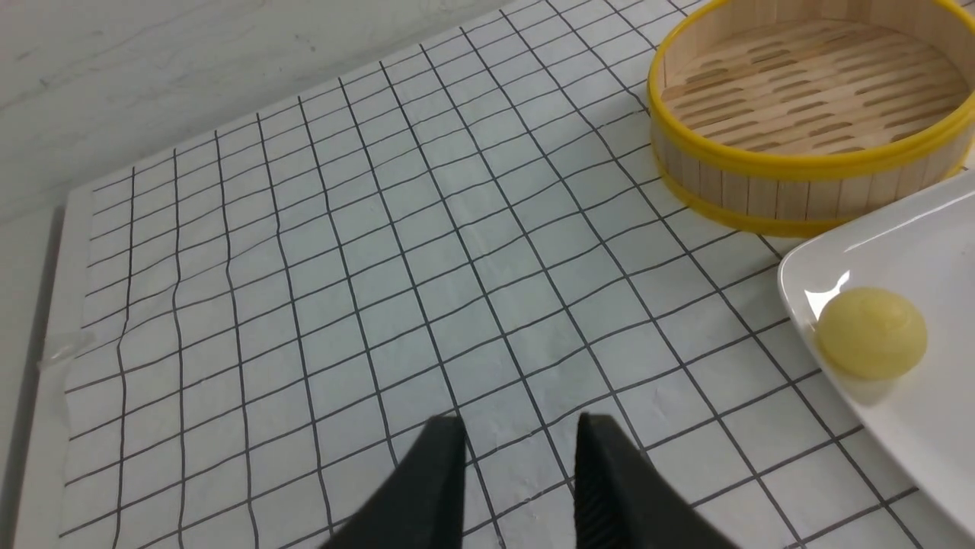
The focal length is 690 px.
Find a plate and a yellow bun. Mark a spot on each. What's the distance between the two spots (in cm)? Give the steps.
Plate: at (930, 428), depth ≈ 37.6 cm
Yellow bun: at (871, 332), depth ≈ 37.9 cm
Difference in the image plane ≈ 6.0 cm
Depth difference = 37.9 - 37.6 = 0.3 cm
Distance = sqrt(difference in the image plane^2 + depth difference^2) = sqrt(6.0^2 + 0.3^2) = 6.0 cm
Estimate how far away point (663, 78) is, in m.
0.565
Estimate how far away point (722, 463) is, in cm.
39.8
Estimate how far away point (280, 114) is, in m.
0.780
